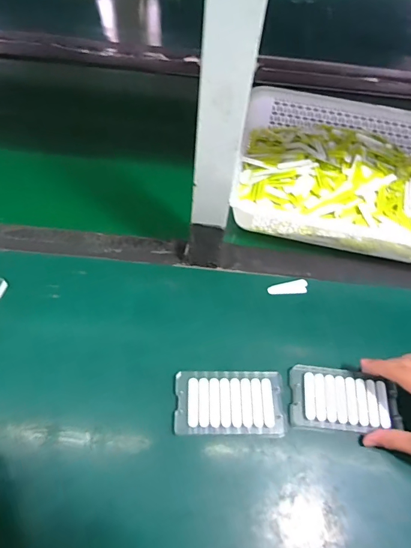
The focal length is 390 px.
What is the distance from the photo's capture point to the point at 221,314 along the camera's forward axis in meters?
0.51

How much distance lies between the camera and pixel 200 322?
1.661ft

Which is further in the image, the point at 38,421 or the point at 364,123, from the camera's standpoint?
the point at 364,123

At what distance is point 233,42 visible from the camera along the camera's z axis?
11.12 inches

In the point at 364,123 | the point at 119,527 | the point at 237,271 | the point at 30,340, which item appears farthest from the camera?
the point at 364,123

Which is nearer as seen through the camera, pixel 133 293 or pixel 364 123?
pixel 133 293

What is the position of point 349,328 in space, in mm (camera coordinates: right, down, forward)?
(201, 76, 553)

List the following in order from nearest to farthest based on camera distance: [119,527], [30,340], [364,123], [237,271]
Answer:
[119,527] → [30,340] → [237,271] → [364,123]

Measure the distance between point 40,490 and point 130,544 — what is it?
0.10 m

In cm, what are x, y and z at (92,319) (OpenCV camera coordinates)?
(-14.2, 5.7, 49.5)

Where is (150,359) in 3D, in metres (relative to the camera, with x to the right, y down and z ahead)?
(-0.068, 0.105, 0.483)

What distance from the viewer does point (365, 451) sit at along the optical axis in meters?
0.44

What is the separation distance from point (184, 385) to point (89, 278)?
0.19m

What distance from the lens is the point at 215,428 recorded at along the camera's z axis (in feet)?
1.41

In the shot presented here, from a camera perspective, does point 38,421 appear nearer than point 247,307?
Yes

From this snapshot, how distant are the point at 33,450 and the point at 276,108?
1.948 feet

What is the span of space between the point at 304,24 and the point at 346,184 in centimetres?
65.5

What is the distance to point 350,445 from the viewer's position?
0.44 metres

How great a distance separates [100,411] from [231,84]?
36.4 centimetres

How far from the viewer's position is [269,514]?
1.323 ft

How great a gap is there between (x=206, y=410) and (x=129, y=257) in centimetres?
22.6

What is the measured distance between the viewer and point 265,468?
0.42 metres

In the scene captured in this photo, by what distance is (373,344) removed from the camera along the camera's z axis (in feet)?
1.91
